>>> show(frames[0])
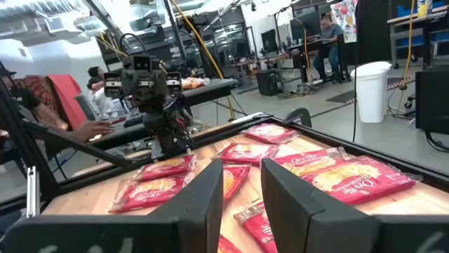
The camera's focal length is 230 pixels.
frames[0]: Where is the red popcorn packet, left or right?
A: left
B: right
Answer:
B
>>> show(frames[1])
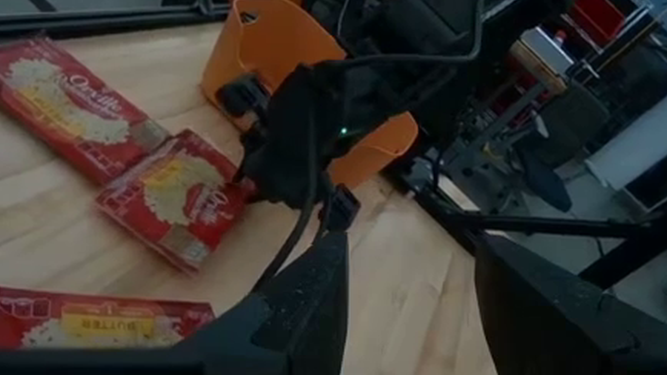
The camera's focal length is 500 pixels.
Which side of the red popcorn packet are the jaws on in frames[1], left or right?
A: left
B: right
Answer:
B
